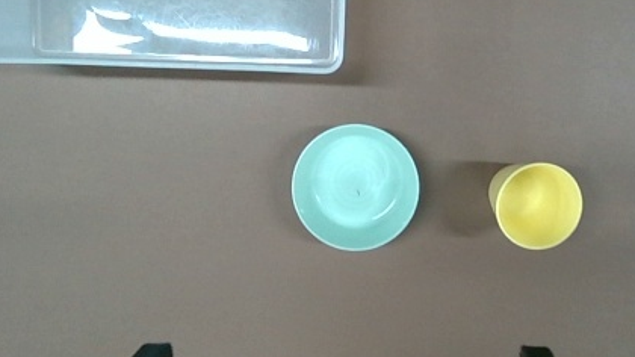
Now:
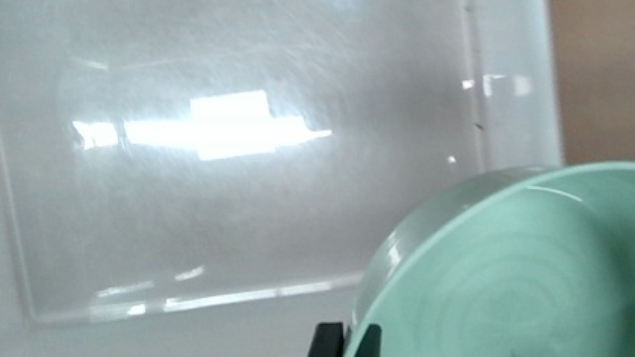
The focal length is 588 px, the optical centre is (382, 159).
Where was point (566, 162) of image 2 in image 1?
[387, 9]
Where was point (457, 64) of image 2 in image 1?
out of view
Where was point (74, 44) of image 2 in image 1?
out of view
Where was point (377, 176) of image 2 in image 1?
out of view
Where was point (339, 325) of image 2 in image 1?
on the gripper
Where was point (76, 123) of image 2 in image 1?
out of view
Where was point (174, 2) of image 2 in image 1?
out of view
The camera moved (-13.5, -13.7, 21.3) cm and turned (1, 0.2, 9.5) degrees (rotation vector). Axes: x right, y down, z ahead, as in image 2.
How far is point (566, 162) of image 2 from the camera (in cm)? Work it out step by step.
Match in image 1: (387, 9)
Lens distortion: small
Without the rotation = (387, 9) rotated by (-1, -0.2, -9.5) degrees = (361, 21)
Shift in x = 361 − 566 = -205 px
Pixels from centre = 361 − 382 = -21 px
Depth = (focal length × move right − pixels from centre × move ahead) / shift = (588 × (-13.5) − (-21) × 21.3) / (-205) = (-7938 − (-447.3)) / (-205) = -7490.7 / (-205) = 36.5 cm
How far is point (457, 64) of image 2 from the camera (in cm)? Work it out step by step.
Match in image 1: out of view, so can't triangulate
Depth ≈ 35.6 cm
